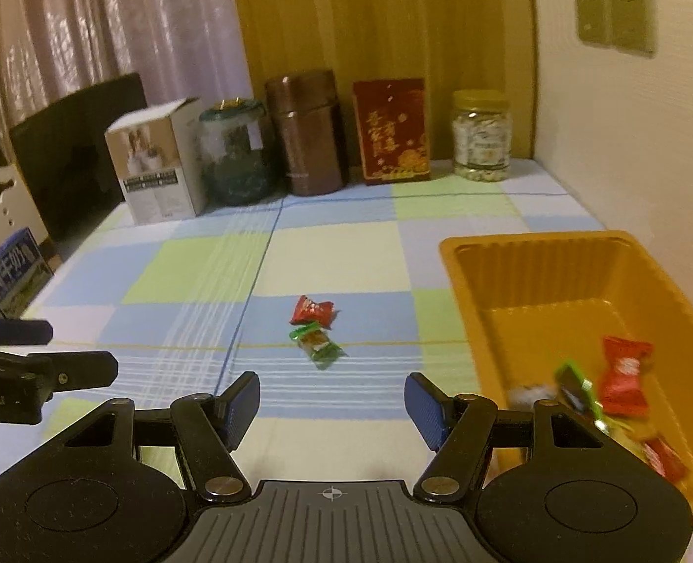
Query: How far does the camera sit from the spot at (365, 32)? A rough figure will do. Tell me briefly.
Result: 501 millimetres from the camera.
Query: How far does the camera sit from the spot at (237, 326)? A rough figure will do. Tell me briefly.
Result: 352 millimetres from the camera.
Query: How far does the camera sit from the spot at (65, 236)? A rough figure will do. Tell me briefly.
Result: 808 millimetres from the camera.
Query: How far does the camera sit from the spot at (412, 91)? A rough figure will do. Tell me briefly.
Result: 478 millimetres from the camera.
